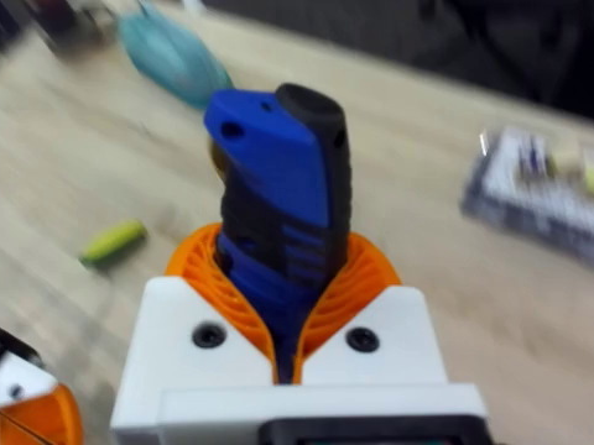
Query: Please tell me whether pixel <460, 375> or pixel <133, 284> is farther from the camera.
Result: pixel <133, 284>
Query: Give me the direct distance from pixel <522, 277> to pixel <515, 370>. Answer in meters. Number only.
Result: 0.118
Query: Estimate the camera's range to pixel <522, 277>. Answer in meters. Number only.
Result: 0.573
